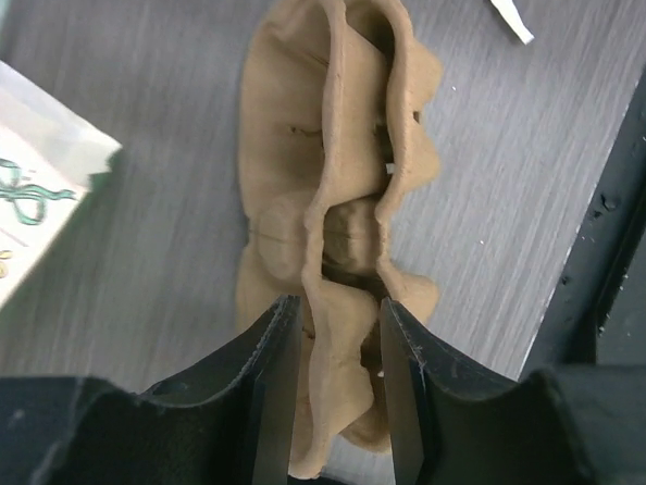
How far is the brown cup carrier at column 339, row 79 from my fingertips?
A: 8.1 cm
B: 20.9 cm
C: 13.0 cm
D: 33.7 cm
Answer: A
